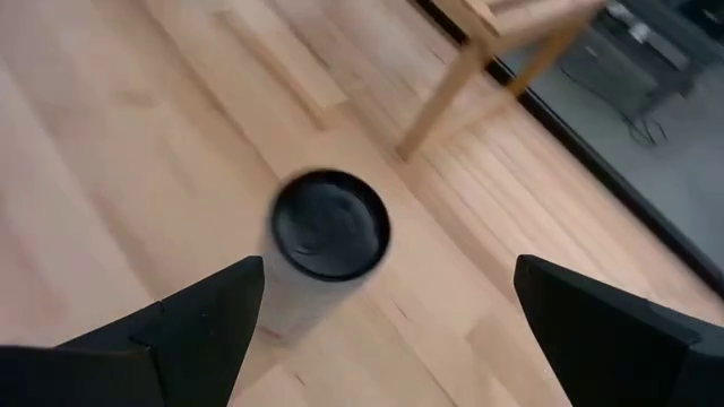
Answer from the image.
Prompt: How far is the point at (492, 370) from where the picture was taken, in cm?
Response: That's 31.7 centimetres.

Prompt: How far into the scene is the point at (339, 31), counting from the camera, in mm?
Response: Estimated at 487 millimetres.

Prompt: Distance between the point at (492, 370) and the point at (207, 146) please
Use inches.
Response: About 12.8 inches.

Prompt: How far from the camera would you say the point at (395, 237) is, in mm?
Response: It's 354 millimetres away.

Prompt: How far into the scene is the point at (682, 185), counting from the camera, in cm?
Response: 224.5 centimetres from the camera.

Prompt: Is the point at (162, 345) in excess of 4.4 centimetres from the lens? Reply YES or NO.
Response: YES

